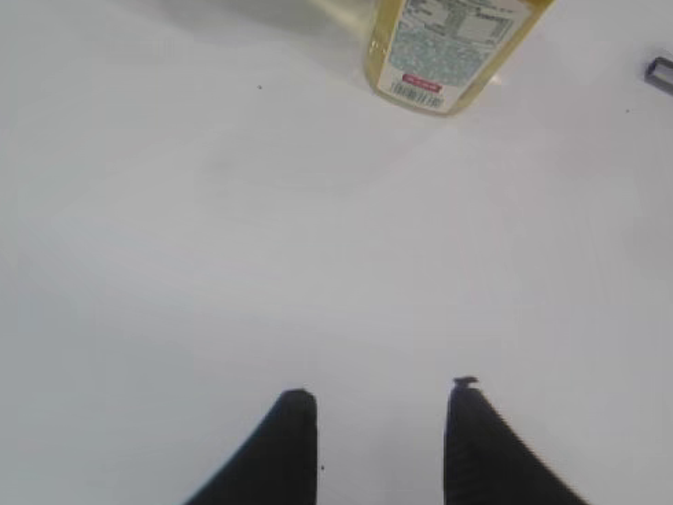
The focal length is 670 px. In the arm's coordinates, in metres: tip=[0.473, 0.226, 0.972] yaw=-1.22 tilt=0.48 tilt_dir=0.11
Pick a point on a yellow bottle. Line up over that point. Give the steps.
Yellow bottle: pixel (456, 11)
Where the gripper would land: (322, 369)
Error right in the image ≈ 0.040 m
Error up in the image ≈ 0.130 m
Image right, in the arm's axes = (cos(yaw), sin(yaw)) = (cos(-1.22), sin(-1.22)) = (0.344, -0.939)
Image up, in the arm's axes = (-sin(yaw), cos(yaw)) = (0.939, 0.344)
Move = error right · image right + error up · image up = 0.040 · (0.344, -0.939) + 0.130 · (0.939, 0.344) = (0.136, 0.007) m
Target = tip + move = (0.473, 0.226) + (0.136, 0.007) = (0.609, 0.233) m
Distance to move = √(0.136² + 0.007²) = 0.136 m
Lined up before moving (within 0.02 m)? 0.136 ≥ 0.02, so no
